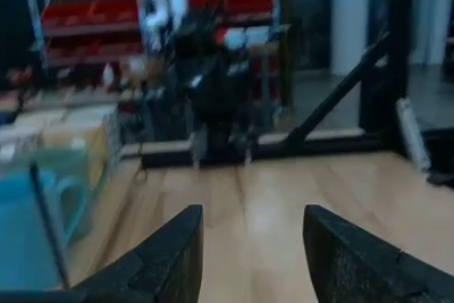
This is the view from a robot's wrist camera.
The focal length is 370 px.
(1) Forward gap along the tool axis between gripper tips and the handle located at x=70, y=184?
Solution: Roughly 0.248 meters ahead of the tips.
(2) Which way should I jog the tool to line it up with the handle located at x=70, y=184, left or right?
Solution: left
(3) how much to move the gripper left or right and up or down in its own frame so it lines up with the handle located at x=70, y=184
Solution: Move 0.170 meters to the left and 0.094 meters down.
